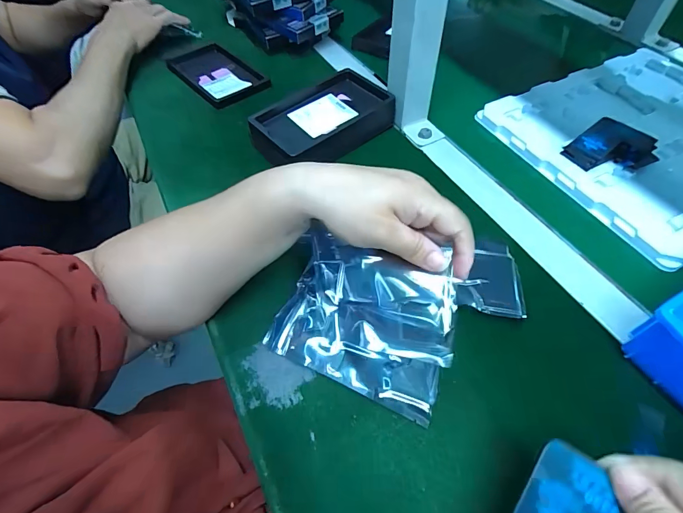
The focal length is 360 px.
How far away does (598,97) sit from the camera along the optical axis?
505 millimetres

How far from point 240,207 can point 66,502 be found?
19.2 cm

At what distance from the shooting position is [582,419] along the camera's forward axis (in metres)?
0.263

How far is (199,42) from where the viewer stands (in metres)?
0.626

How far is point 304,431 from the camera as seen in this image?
0.872 feet

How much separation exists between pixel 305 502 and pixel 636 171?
470mm

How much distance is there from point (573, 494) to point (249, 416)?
209mm

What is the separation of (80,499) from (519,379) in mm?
293

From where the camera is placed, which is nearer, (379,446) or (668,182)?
(379,446)

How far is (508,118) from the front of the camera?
47.6cm

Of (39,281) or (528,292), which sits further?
(528,292)

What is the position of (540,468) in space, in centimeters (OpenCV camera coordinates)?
(11.1, 11.9, 20.4)

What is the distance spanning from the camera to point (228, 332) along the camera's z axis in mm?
313

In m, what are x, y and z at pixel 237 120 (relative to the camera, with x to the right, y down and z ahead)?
(-0.137, -0.180, 0.483)

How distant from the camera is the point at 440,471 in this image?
24.8 centimetres

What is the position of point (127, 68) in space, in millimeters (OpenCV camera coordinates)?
(-332, -293, 568)

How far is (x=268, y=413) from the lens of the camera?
0.899 ft

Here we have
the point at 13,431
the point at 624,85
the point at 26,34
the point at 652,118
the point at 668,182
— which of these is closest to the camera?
the point at 13,431

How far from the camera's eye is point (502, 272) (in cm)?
34.4

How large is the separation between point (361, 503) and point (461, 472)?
0.231 feet

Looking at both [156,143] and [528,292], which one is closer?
[528,292]

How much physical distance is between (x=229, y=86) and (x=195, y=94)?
5.1 centimetres

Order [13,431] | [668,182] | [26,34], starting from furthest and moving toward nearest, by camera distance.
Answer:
[26,34]
[668,182]
[13,431]
